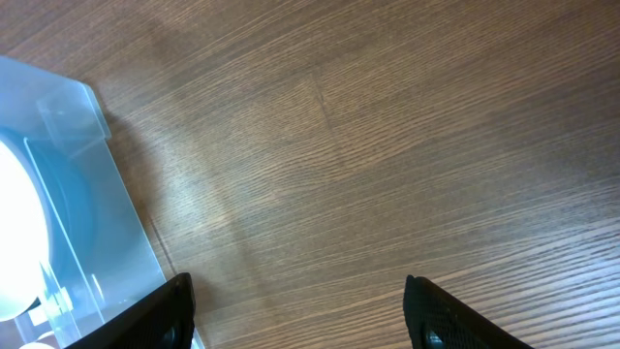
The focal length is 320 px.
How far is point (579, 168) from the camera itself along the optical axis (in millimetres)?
257

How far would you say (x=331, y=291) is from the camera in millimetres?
311

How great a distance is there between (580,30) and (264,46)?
0.265 m

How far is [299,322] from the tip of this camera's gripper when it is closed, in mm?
255

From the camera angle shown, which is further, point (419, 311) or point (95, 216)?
point (95, 216)

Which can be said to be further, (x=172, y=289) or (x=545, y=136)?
(x=545, y=136)

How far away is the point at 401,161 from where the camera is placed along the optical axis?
286 mm

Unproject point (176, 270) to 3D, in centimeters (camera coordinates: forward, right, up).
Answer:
(34.6, -14.4, -10.8)

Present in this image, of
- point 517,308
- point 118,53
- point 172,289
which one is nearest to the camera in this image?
point 172,289

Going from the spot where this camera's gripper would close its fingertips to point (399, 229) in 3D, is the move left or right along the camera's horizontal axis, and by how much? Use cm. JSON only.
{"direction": "right", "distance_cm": 8.6}

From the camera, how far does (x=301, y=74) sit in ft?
0.978

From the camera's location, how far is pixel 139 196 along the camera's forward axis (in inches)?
13.65

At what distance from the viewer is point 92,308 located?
24.5 cm

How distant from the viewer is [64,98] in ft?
1.028

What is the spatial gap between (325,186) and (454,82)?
0.147 m

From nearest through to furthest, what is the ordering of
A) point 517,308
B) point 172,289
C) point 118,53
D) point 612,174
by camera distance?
point 172,289 < point 612,174 < point 517,308 < point 118,53

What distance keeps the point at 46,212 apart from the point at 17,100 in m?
0.103

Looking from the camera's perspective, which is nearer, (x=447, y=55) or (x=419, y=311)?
(x=419, y=311)

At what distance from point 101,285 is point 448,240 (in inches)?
12.01

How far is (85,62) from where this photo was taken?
0.347 meters

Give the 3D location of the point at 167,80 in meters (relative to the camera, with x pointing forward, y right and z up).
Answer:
(0.328, -0.147, 0.097)

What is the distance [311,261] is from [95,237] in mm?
200

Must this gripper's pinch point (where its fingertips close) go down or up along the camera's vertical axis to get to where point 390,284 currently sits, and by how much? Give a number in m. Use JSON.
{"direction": "down", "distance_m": 0.071}

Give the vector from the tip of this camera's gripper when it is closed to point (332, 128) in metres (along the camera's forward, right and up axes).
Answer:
(0.202, 0.024, 0.077)

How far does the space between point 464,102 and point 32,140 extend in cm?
36.8

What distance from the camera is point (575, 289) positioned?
265mm

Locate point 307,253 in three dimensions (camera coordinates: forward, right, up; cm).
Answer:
(31.2, 0.0, -8.0)
